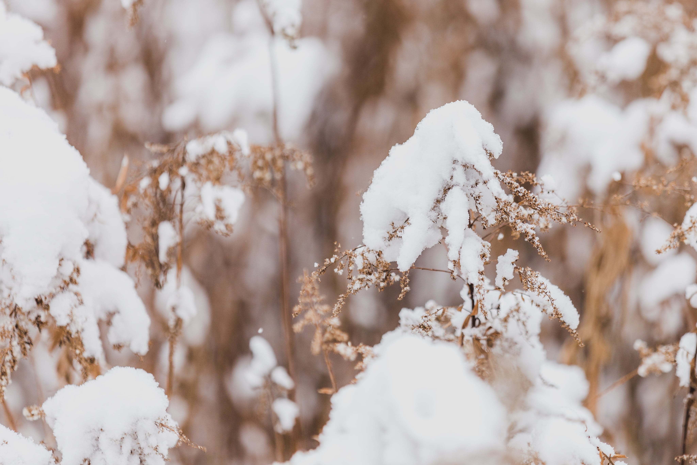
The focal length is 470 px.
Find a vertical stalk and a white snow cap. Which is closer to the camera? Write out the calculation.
Vertical stalk: at (179, 268), depth ≈ 42.7 cm
White snow cap: at (426, 184), depth ≈ 26.3 cm
Depths: 26.3 < 42.7
Closer to the camera: white snow cap
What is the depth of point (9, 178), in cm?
32.0
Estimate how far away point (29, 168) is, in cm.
32.5
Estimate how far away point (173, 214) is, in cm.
41.2
